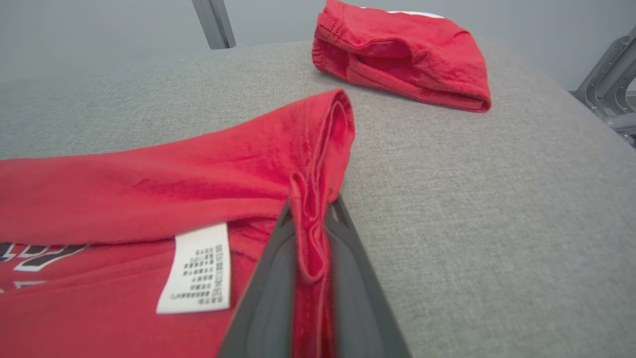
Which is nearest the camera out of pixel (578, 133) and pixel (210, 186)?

pixel (210, 186)

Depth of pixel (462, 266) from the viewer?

~12.1 centimetres

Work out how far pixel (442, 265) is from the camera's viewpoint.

~12.2 centimetres

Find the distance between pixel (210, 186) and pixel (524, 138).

~21.7 centimetres

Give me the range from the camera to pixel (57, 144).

~19.0 centimetres

